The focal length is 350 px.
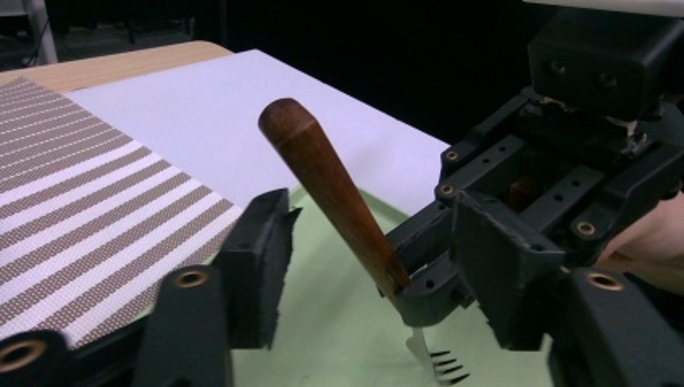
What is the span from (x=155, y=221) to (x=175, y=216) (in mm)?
13

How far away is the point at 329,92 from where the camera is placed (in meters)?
0.509

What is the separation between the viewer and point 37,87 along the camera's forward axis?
0.335m

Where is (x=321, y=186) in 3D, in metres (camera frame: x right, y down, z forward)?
(-0.005, -0.002, 0.094)

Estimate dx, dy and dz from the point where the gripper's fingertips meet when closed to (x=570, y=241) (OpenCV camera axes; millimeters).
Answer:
(69, 9, 6)

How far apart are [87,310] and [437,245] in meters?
0.193

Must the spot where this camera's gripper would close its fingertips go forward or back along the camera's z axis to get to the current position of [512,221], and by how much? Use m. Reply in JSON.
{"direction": "back", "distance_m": 0.035}

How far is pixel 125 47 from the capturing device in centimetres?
203.7

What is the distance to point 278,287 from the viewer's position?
0.276ft

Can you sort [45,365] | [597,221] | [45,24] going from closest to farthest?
[45,365]
[597,221]
[45,24]

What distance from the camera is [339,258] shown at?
27.2cm

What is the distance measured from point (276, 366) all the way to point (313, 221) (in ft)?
0.401

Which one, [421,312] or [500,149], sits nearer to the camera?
[421,312]

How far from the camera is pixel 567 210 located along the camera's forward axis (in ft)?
0.411

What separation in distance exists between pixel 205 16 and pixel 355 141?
1.379m

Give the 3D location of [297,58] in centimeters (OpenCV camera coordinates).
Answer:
(-15.3, -46.5, 120.3)

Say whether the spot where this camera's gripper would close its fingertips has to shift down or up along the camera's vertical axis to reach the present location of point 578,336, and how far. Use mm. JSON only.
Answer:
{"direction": "down", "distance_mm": 17}

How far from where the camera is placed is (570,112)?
0.152 meters

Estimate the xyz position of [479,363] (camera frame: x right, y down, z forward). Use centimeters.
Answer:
(9.4, 11.6, 23.7)

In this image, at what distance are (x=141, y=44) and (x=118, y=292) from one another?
7.857ft

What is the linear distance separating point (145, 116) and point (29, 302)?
207 millimetres

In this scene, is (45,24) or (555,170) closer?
(555,170)

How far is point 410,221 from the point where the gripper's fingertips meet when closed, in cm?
3.7

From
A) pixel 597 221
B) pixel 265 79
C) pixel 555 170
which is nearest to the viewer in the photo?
pixel 597 221

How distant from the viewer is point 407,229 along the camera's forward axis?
5.58 inches

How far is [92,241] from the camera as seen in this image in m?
0.226
